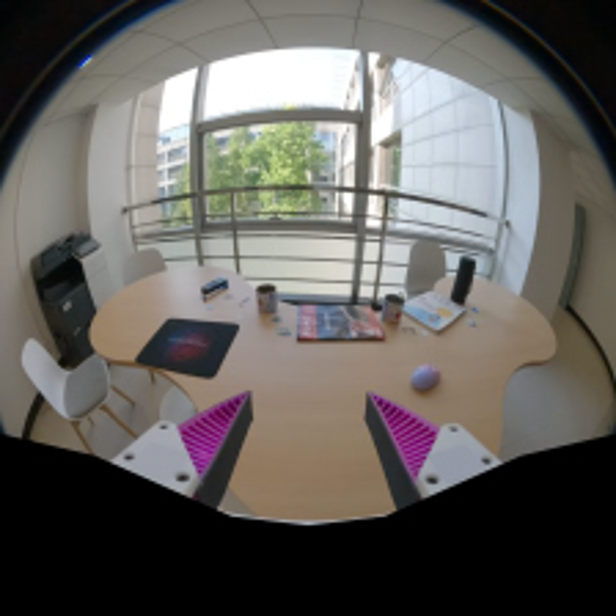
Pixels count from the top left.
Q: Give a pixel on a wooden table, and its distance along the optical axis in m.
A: (303, 386), 0.56 m
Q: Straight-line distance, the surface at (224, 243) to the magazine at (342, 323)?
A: Approximately 1.75 m.
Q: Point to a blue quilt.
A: The camera can't see the blue quilt from here.
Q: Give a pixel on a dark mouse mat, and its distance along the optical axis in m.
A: (188, 345), 0.67 m
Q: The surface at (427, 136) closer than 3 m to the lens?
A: yes
